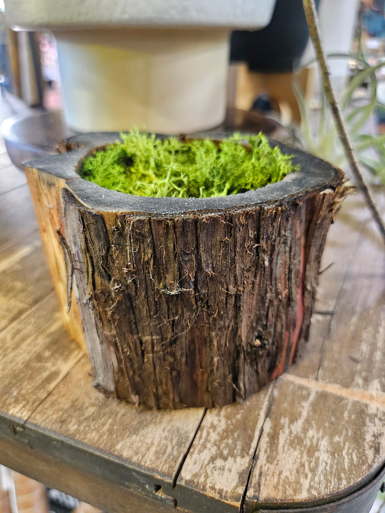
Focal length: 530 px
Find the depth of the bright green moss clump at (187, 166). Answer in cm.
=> I'd say 29 centimetres.
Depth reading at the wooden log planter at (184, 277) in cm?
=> About 23 centimetres from the camera.
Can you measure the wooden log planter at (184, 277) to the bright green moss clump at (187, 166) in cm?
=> Somewhere around 8 centimetres.
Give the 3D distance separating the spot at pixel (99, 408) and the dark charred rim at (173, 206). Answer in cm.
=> About 11 centimetres.
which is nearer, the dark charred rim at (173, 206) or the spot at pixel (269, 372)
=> Pretty sure it's the dark charred rim at (173, 206).
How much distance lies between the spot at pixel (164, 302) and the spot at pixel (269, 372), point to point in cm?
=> 8 centimetres
